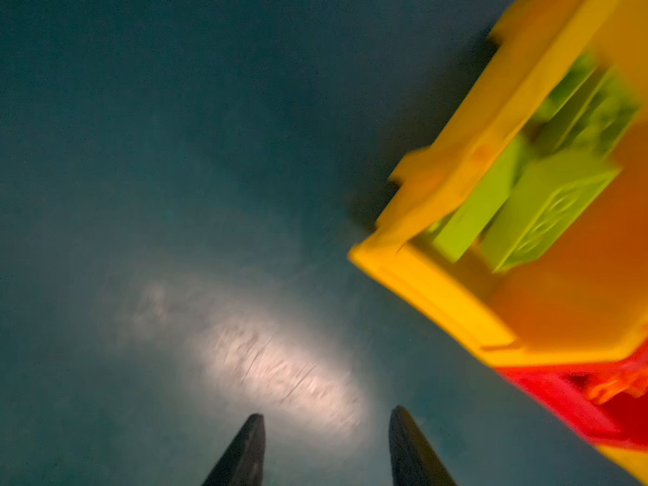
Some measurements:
point x=266, y=176 vs point x=377, y=367 nearer	Point x=266, y=176
lens-to-point x=4, y=298 distance	6 inches
true distance point x=31, y=258 to point x=152, y=34	5 inches
